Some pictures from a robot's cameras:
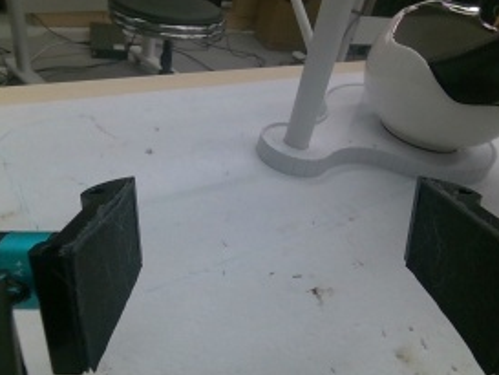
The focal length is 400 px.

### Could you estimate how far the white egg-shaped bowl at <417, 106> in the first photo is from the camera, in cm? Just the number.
31.6

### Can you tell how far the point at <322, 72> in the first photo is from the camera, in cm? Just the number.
27.7

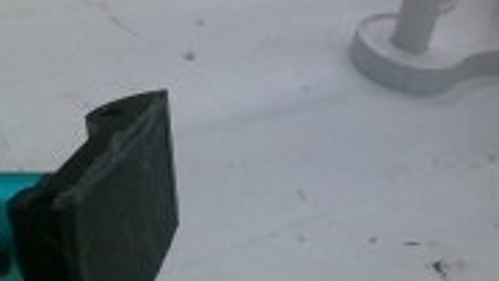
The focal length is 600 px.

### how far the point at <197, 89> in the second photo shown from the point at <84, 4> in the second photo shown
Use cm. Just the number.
9.1

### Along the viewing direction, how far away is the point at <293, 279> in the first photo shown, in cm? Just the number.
21.8

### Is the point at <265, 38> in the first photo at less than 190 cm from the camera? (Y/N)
N

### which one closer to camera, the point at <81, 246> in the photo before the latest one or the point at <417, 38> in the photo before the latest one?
point at <81, 246> in the photo before the latest one

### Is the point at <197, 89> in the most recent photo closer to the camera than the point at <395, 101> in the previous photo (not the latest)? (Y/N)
Y

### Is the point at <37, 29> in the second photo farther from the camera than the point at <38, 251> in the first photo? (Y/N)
Y

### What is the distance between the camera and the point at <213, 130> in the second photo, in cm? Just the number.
25.4

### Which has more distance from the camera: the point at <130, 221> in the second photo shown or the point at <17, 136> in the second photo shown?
point at <17, 136> in the second photo shown

